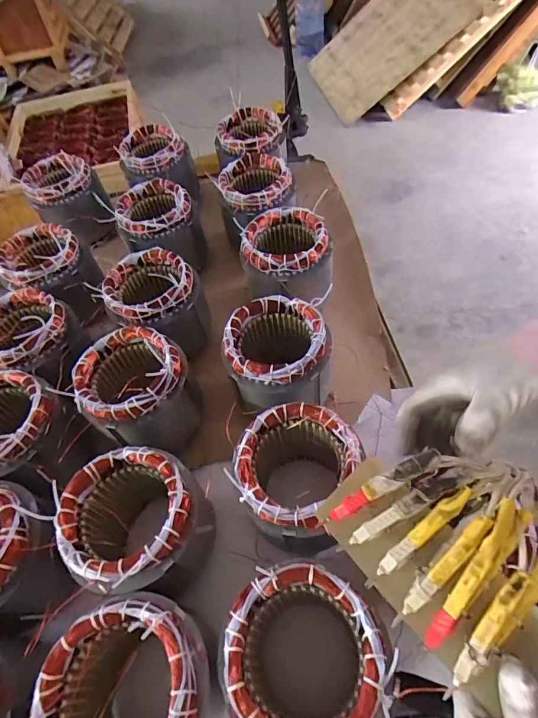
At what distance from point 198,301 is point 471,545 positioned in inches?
23.00

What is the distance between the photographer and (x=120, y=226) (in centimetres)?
76.9

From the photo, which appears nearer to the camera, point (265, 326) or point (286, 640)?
point (286, 640)

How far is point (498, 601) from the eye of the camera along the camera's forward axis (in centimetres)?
26.0

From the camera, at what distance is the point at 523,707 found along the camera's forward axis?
253 millimetres

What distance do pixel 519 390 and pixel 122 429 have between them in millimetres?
461

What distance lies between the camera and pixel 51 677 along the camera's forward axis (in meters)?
0.359

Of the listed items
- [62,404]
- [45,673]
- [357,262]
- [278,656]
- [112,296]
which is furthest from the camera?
[357,262]

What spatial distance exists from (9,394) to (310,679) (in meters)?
0.547

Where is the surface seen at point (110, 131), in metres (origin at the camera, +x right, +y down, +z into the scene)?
(-0.942, -1.350, 2.400)

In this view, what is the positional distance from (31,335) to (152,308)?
178 mm

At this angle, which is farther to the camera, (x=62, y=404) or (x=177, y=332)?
(x=177, y=332)

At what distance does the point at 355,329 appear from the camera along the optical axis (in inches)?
29.24

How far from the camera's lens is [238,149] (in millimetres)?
902

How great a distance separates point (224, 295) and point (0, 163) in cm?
199.7

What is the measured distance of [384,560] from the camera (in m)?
0.308

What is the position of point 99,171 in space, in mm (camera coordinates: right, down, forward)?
(-736, -813, 1751)

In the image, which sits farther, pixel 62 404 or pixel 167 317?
pixel 167 317

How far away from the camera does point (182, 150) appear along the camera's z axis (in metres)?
0.933

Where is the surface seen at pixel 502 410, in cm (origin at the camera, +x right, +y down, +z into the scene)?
(17.3, 3.8, 29.9)

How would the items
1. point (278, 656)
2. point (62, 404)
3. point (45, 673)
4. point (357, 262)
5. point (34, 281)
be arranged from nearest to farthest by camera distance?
point (45, 673)
point (278, 656)
point (62, 404)
point (34, 281)
point (357, 262)

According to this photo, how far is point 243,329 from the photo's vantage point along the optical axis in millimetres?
605

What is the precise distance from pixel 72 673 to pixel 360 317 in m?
0.634
